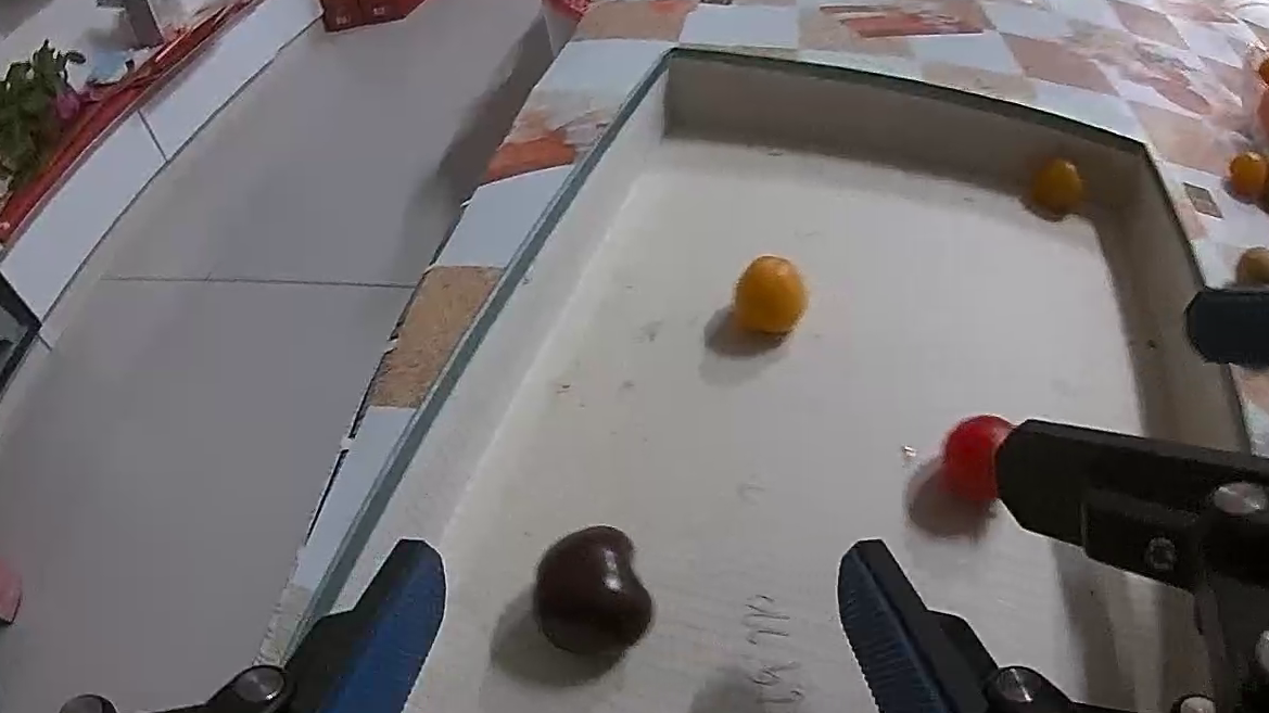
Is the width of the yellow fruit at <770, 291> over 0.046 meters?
no
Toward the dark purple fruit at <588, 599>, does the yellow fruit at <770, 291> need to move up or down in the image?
down
